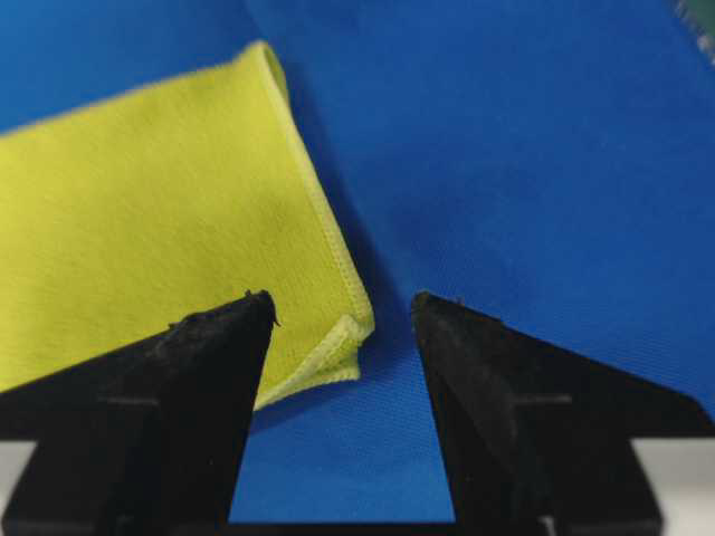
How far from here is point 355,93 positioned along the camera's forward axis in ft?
1.028

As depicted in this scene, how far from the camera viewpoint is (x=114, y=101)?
306 mm

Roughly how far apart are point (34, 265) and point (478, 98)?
0.193 metres

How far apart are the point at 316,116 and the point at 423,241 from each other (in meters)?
0.073

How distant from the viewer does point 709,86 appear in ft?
1.028

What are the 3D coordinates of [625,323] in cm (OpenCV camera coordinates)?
(10.4, 1.7, 27.8)

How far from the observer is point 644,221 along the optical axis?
291mm

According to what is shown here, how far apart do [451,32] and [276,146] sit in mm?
98

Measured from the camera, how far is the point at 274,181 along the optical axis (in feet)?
0.960

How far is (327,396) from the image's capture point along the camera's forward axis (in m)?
0.271

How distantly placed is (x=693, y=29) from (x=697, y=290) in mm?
124

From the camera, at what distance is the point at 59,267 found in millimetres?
279

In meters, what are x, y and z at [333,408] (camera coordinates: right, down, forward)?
(-0.007, 0.048, 0.270)

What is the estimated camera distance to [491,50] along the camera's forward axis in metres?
0.320

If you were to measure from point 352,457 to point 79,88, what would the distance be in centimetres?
19.7

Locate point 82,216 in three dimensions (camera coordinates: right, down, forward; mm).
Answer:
(-107, -25, 287)

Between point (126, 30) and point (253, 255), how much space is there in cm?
12.8

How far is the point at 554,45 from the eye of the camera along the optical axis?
1.053 ft
